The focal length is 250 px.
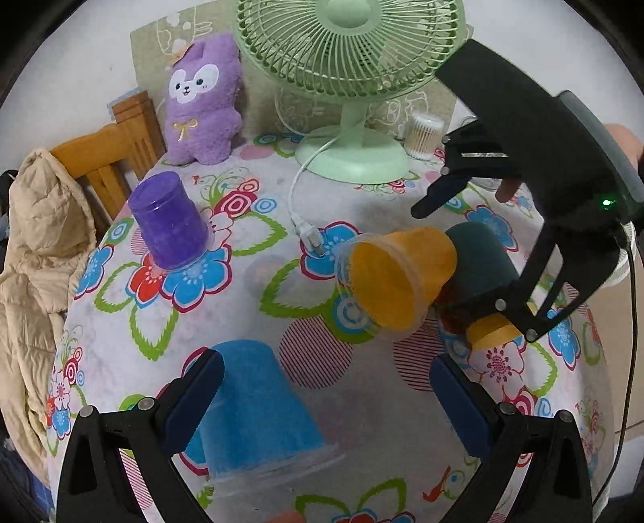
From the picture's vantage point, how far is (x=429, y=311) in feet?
0.655

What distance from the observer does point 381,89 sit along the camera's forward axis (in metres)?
0.187

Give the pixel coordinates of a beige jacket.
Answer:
[36,250]

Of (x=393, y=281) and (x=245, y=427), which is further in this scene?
(x=393, y=281)

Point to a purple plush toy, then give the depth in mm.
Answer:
[203,105], 254 mm

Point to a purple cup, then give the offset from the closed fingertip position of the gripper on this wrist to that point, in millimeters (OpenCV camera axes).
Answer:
(171, 221), offset (-130, -85, 47)

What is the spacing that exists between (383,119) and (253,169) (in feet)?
0.849

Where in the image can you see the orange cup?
[399, 278]

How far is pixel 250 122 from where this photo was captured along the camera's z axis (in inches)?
14.52

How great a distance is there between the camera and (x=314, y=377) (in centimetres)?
16.7

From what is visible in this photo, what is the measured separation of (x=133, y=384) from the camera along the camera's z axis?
0.147 meters

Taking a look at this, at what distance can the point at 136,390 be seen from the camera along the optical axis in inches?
5.69

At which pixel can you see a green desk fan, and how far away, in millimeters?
(354, 73), 164 millimeters

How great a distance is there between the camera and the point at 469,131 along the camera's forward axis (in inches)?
5.19

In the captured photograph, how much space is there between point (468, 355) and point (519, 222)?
267 millimetres

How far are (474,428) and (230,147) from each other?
425mm

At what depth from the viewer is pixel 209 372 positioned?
0.094m

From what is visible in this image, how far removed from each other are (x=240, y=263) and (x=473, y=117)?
42.2 centimetres

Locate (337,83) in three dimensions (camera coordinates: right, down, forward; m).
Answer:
(0.013, -0.186, 0.179)

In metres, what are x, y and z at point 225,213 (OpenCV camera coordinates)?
(-0.114, -0.077, 0.262)

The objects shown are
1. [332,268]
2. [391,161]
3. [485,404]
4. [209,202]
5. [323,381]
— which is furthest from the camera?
[391,161]

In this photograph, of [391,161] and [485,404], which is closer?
[485,404]

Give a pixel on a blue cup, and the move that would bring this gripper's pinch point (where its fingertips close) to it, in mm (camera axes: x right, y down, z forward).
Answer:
(258, 406), offset (-30, 24, -29)
